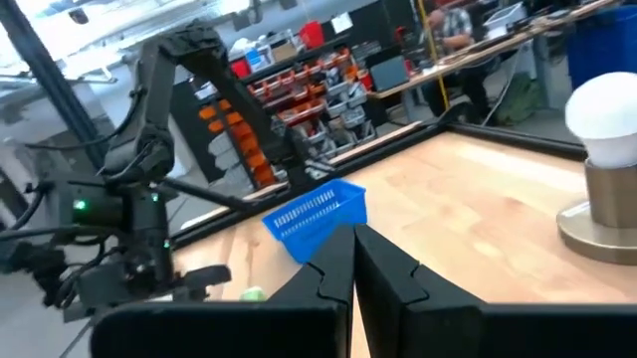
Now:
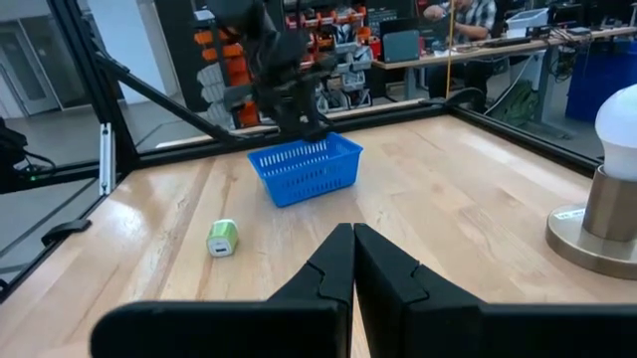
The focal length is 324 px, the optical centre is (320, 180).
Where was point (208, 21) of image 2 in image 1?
[209, 97]
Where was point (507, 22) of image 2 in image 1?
[485, 25]
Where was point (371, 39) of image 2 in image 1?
[361, 73]
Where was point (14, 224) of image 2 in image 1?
[68, 327]
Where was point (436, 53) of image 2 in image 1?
[425, 71]
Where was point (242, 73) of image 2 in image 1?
[248, 135]
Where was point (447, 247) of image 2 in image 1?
[465, 269]
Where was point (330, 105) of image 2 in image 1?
[338, 144]
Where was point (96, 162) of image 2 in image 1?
hidden
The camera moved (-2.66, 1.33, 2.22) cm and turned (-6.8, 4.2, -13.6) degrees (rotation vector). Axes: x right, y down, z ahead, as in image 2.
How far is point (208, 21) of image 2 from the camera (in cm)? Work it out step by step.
Same point in image 1: (209, 97)
Lens distortion: small
With the camera's turn undone = (209, 97) rotated by (6.8, -4.2, 13.6) degrees = (206, 23)
Shift in x = 206 − 208 = -2 px, too small to triangulate
Depth by eye ≈ 225.4 cm
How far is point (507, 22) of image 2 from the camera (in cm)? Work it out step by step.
Same point in image 1: (485, 25)
Lens distortion: small
With the camera's turn undone = (485, 25) rotated by (6.8, -4.2, 13.6) degrees = (501, 25)
Shift in x = 501 − 507 = -6 px, too small to triangulate
Depth by eye ≈ 244.5 cm
